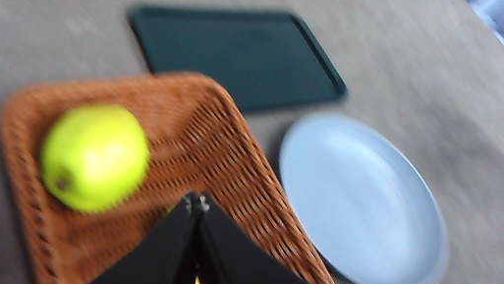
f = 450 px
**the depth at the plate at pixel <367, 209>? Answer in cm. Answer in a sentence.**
The plate at pixel <367, 209> lies at roughly 48.2 cm from the camera.

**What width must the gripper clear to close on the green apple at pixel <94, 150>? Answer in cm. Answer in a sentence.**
Edge to edge, the green apple at pixel <94, 150> spans 7.5 cm.

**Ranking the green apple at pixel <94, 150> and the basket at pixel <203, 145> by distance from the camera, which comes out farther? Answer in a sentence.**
Of the green apple at pixel <94, 150> and the basket at pixel <203, 145>, the one farther from the camera is the basket.

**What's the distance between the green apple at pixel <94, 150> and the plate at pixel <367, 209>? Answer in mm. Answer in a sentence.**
In the real scene, the green apple at pixel <94, 150> and the plate at pixel <367, 209> are separated by 322 mm, point to point.

